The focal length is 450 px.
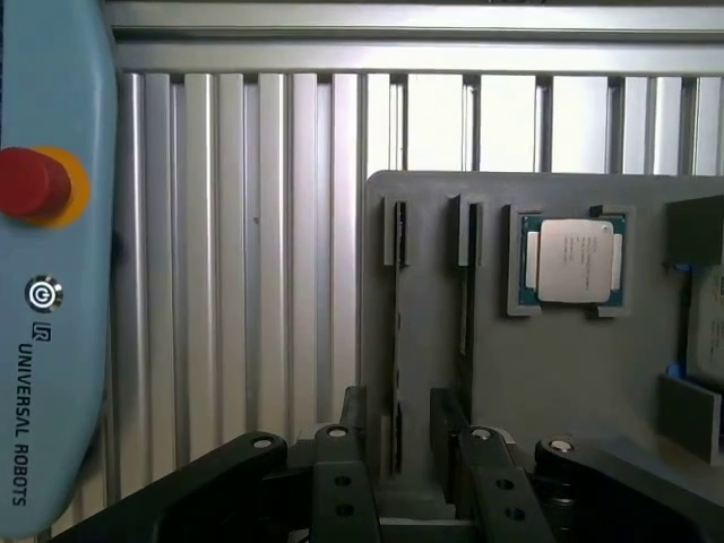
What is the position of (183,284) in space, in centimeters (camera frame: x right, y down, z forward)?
(-9.9, 0.4, 24.8)

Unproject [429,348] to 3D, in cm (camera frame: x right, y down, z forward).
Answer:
(3.7, 3.9, 24.0)

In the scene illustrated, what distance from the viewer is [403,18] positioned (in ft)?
0.778

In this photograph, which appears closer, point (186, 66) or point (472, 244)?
point (472, 244)

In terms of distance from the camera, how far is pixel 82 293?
0.206 m

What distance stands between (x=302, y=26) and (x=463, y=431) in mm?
221

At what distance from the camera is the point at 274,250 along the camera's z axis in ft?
0.805

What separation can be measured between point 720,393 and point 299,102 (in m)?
0.258

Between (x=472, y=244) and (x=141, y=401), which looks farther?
(x=141, y=401)

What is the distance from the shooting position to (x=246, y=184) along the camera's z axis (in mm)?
246

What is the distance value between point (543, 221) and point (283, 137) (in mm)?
144

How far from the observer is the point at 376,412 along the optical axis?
0.804ft

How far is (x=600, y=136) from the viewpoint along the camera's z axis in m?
0.242

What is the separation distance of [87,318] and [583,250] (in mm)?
243

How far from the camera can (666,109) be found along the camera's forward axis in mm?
242

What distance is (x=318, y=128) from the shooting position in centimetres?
24.4

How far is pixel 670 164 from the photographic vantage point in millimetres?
243

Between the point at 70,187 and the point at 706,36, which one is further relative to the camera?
the point at 706,36

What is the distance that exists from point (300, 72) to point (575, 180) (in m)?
0.159

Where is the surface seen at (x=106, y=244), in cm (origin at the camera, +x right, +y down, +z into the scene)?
(-12.1, -1.5, 21.0)

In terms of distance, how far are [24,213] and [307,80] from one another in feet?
0.487
